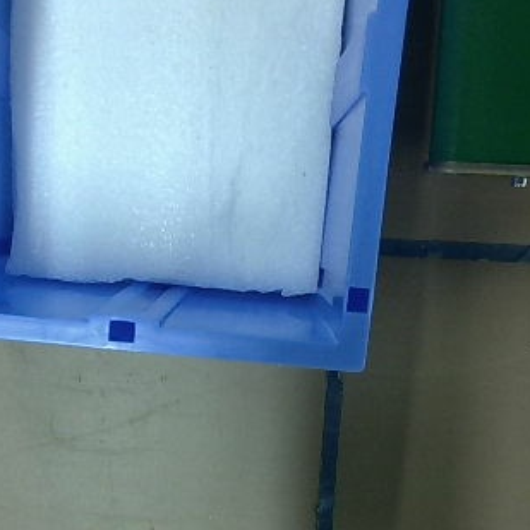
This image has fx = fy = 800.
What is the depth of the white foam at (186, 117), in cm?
40.8
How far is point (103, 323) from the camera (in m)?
0.321
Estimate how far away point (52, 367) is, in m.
0.466
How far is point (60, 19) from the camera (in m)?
0.399
